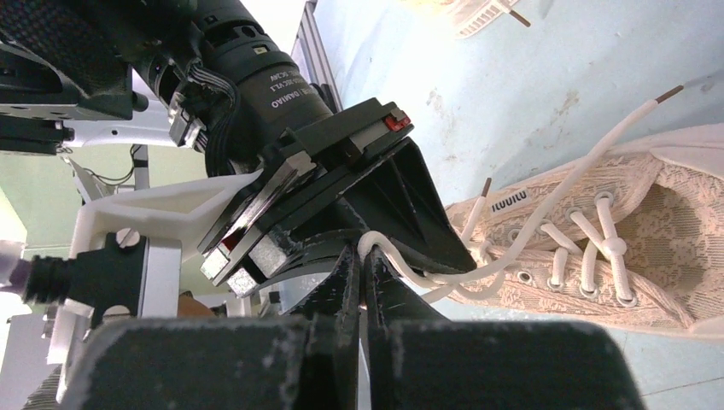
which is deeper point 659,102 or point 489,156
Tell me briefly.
Of point 659,102 and point 489,156, the one with the larger depth is point 489,156.
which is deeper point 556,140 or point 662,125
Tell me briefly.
Of point 556,140 and point 662,125, the one with the larger depth is point 556,140.
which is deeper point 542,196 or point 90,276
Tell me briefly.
Of point 542,196 and point 90,276, the one with the larger depth is point 542,196.
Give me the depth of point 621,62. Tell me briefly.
The depth of point 621,62 is 21.5 centimetres.
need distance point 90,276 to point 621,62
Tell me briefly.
The straight-line distance between point 90,276 and point 621,62 is 27.1 centimetres.
